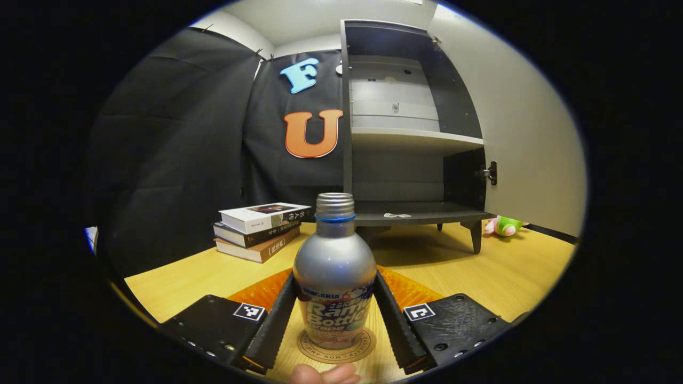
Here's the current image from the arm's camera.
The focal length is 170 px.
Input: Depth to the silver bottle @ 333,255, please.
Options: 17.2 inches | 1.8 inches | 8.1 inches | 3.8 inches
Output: 3.8 inches
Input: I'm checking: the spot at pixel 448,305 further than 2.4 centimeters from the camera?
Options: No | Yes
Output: Yes
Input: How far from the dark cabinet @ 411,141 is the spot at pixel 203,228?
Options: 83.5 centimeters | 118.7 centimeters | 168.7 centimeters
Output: 83.5 centimeters
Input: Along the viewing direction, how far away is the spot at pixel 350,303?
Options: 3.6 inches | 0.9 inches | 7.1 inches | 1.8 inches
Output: 3.6 inches
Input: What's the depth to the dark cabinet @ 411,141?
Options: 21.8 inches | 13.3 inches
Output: 13.3 inches
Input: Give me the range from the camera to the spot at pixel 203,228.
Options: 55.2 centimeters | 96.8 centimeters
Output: 55.2 centimeters
